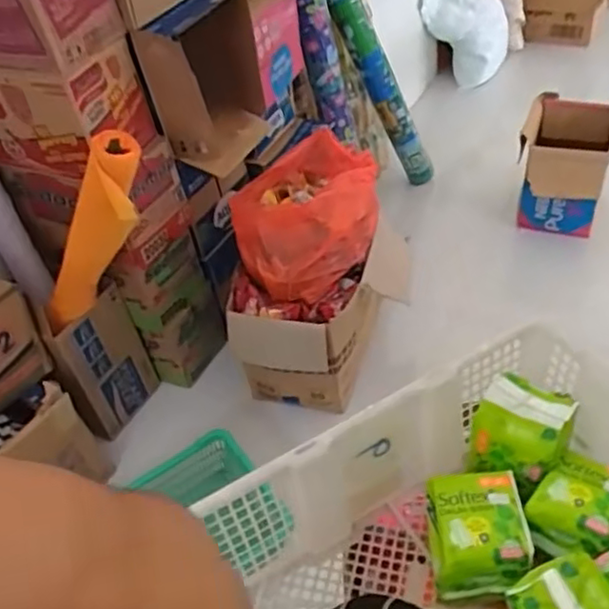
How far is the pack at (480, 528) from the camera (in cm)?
68.2
